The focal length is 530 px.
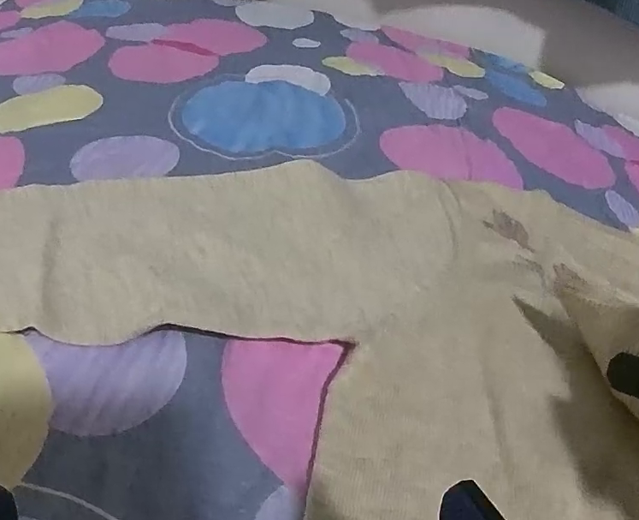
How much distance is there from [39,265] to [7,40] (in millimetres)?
467

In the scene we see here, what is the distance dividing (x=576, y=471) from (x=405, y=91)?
42.4cm

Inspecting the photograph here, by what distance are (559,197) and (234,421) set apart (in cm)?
36.3

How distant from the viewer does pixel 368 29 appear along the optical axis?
688 mm

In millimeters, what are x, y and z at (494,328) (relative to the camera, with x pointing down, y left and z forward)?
(34, -95, 268)

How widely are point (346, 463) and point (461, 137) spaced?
14.31 inches

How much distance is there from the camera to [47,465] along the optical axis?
15.8 centimetres

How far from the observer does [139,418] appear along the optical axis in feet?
0.606

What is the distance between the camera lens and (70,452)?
0.165 meters

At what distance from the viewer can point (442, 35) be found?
29.57 inches

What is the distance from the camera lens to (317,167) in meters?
0.344

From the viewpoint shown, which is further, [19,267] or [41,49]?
[41,49]

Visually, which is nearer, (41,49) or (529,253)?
(529,253)

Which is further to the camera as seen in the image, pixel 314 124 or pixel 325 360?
pixel 314 124

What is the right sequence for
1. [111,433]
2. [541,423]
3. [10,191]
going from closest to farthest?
[111,433] → [541,423] → [10,191]

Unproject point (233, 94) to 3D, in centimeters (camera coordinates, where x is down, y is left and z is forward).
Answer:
(-15.0, 7.3, 45.0)

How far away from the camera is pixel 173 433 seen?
0.182m

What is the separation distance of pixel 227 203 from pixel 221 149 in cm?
7.4

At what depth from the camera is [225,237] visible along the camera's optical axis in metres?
0.285

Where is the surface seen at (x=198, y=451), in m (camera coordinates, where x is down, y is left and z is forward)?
(0.070, 0.044, 0.178)

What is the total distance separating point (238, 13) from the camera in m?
0.656

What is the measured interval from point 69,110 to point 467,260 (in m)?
0.330

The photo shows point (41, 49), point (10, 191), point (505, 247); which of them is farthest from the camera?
point (41, 49)
